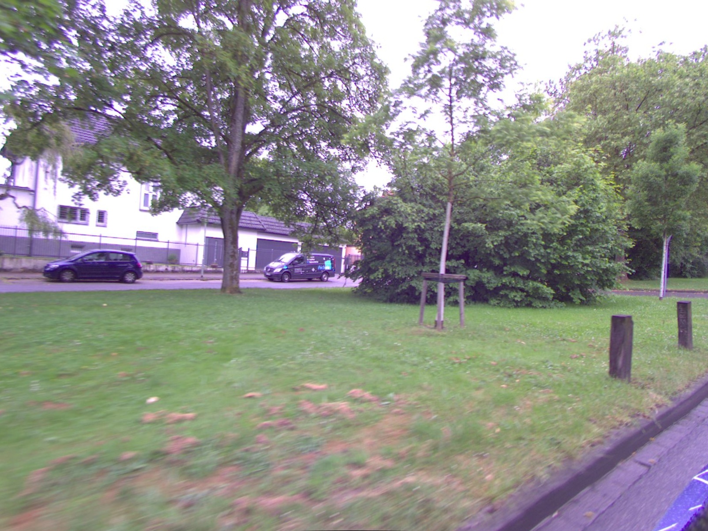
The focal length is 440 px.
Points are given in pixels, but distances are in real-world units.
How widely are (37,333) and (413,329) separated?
5871 millimetres

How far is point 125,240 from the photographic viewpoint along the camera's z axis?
3143cm

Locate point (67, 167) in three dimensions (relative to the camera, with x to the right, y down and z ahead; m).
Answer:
(-9.17, -3.00, 14.03)

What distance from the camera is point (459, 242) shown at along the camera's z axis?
51.2 ft

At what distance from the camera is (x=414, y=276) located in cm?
1493

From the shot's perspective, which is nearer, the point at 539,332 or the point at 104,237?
the point at 539,332

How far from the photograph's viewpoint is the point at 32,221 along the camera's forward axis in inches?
907

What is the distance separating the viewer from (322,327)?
25.4ft

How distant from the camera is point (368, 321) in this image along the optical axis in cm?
890

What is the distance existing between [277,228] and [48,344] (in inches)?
1273

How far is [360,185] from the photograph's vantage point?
55.5 ft

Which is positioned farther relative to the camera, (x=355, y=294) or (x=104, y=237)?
(x=104, y=237)

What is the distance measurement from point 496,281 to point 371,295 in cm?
535

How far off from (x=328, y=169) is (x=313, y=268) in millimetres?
15998

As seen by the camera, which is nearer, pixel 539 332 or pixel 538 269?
pixel 539 332

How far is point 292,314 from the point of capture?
9.61 m

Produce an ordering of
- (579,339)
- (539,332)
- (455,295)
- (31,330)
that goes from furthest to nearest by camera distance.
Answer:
(455,295)
(539,332)
(579,339)
(31,330)

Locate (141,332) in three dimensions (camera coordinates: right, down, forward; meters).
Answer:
(-3.26, 0.98, 6.77)

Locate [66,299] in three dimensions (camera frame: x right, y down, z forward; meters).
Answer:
(-7.01, 0.79, 10.75)

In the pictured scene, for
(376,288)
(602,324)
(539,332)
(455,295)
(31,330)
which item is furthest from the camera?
(376,288)

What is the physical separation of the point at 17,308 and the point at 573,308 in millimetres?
14404

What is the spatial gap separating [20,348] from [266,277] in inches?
935

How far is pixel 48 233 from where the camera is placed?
2828 cm
